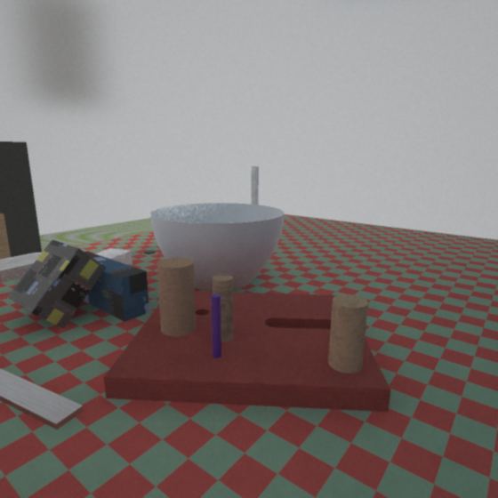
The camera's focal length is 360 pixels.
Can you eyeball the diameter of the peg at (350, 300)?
around 2.4 cm

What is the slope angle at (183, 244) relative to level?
around 76°

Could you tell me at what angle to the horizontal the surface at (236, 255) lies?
around 70°

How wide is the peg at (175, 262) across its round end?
around 3.0 cm

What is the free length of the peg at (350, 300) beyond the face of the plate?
around 5.0 cm

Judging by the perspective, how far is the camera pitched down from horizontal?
around 15°

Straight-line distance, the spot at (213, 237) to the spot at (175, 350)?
around 14.8 cm

